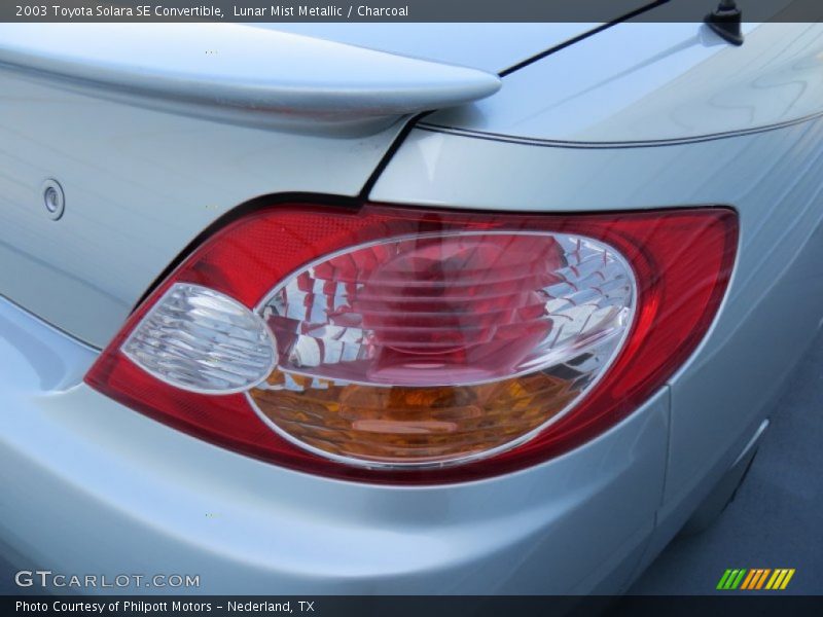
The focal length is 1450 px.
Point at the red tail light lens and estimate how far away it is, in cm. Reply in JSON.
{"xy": [421, 332], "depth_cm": 93.9}
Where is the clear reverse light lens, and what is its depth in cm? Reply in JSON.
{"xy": [202, 341], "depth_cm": 96.5}
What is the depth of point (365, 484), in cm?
94.9
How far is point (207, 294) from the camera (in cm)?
96.0
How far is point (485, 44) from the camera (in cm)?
99.2
